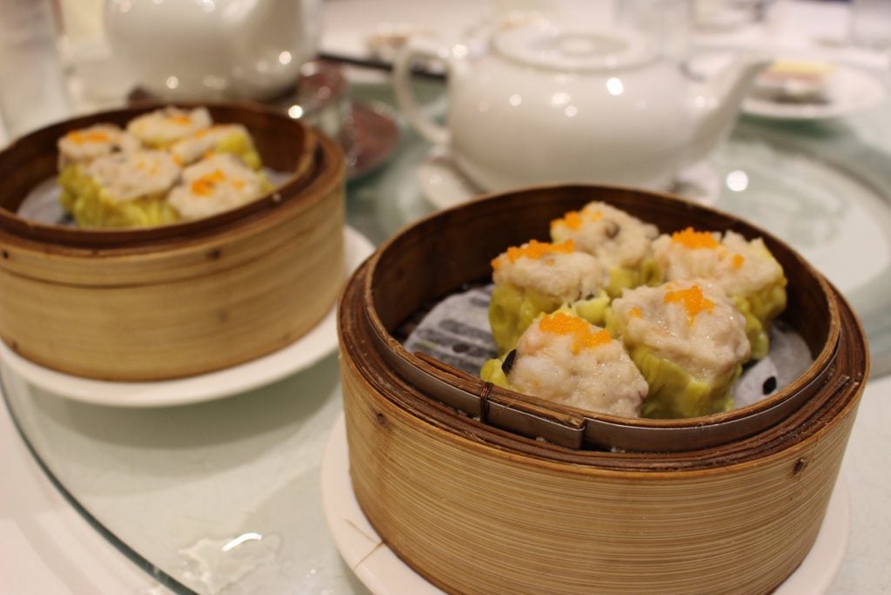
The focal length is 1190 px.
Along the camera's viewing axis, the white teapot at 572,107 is 22.7 inches out.
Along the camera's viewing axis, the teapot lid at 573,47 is 23.6 inches out.
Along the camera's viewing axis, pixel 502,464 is 14.9 inches out.
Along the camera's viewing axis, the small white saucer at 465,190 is 24.9 inches out.
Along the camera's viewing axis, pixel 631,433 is 14.9 inches out.
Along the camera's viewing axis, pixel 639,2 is 32.1 inches out.
